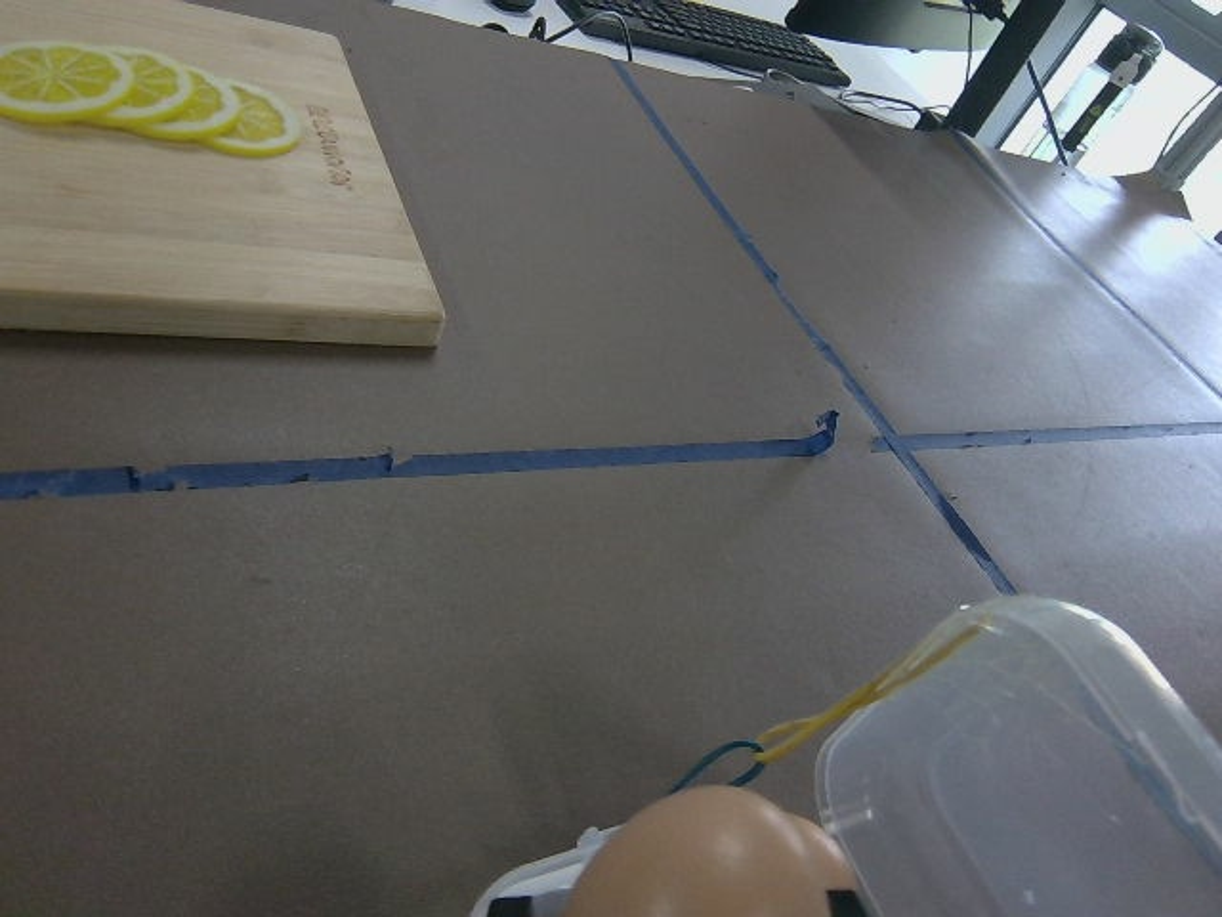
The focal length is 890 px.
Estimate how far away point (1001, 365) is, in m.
0.575
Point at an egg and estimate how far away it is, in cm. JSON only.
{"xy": [711, 851], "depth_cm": 14.9}
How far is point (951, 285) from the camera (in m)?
0.638
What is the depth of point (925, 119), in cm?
100.6
